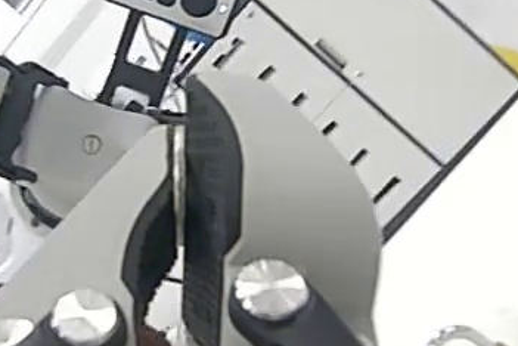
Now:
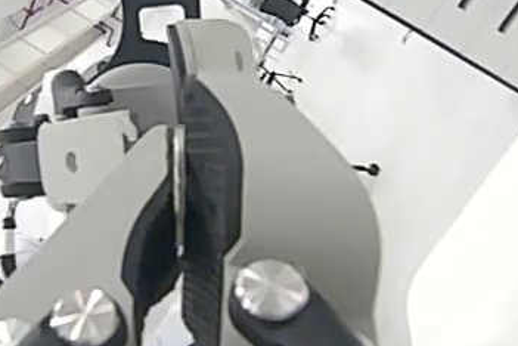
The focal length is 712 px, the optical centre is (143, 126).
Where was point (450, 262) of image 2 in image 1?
out of view
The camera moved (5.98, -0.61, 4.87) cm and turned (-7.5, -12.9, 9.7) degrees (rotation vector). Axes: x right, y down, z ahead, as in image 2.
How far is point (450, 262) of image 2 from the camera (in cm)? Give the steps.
Same point in image 1: out of view, so can't triangulate
Depth by eye ≈ 56.2 cm
